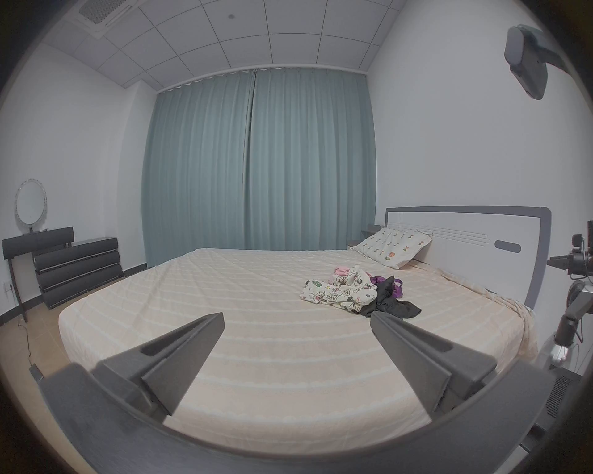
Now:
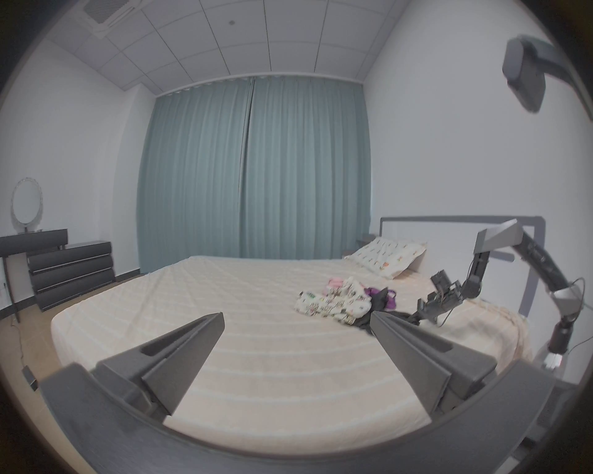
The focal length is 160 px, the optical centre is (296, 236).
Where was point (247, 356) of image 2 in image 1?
[254, 343]
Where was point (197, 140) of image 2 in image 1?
[200, 134]
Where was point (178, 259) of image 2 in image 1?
[185, 252]
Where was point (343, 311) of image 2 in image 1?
[349, 299]
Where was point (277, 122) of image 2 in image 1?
[280, 113]
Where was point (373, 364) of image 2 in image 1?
[380, 351]
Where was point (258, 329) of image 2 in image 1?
[265, 316]
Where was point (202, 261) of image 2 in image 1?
[208, 254]
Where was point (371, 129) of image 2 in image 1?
[375, 119]
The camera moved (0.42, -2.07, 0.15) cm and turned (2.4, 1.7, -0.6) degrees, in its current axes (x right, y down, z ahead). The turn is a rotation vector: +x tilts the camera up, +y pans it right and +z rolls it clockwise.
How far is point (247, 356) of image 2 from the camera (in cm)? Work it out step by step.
Same point in image 1: (254, 343)
Lens distortion: too large to triangulate
Estimated depth ≈ 38.2 cm
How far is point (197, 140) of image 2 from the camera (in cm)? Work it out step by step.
Same point in image 1: (200, 134)
Lens distortion: too large to triangulate
Estimated depth ≈ 173.2 cm
